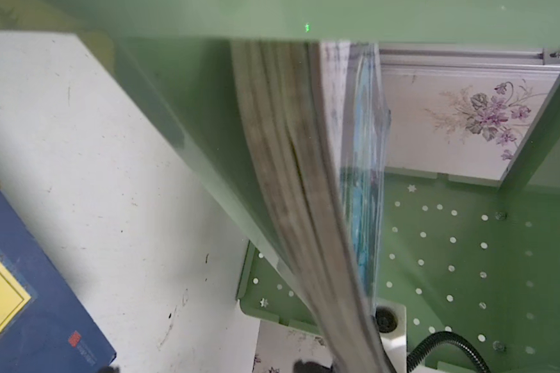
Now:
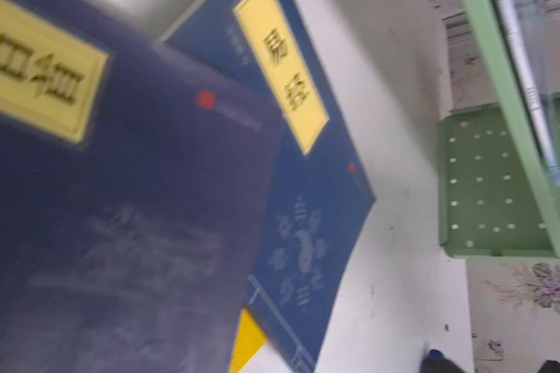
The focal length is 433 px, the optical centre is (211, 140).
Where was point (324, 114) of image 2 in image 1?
[22, 293]
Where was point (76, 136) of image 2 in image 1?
out of view
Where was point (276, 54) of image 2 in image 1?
out of view
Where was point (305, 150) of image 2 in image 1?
out of view
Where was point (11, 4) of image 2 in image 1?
out of view
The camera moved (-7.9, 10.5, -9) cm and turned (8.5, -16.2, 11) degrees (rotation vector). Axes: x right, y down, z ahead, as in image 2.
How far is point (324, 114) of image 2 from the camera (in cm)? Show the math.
Match in image 1: (22, 293)
Lens distortion: small, but non-square pixels can throw off triangulation
Depth ≈ 26.3 cm
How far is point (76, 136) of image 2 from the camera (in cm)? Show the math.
Match in image 1: out of view, so can't triangulate
Depth ≈ 13.9 cm
